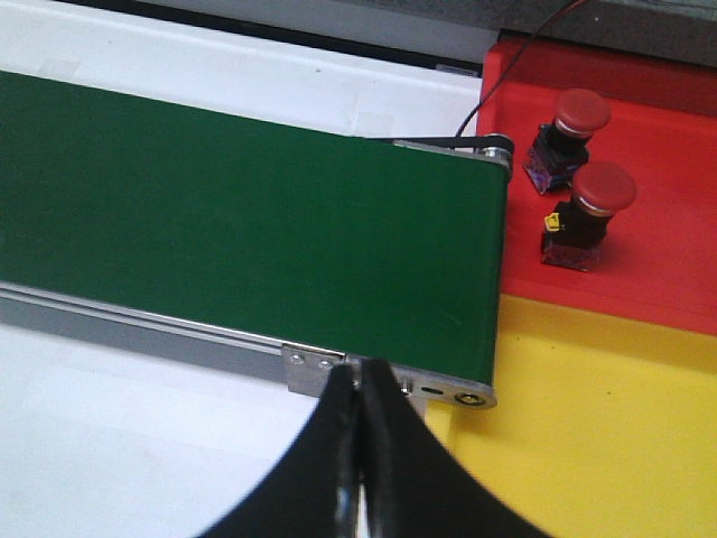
Q: Which direction, right or left, would you tug the yellow tray at (596, 445) to get it nearer the middle of the image?
[A] right
[B] left
A: [B]
Q: Rotating the image by a half turn, which half holds the red tray at (655, 274), left or right?
[A] left
[B] right
A: [A]
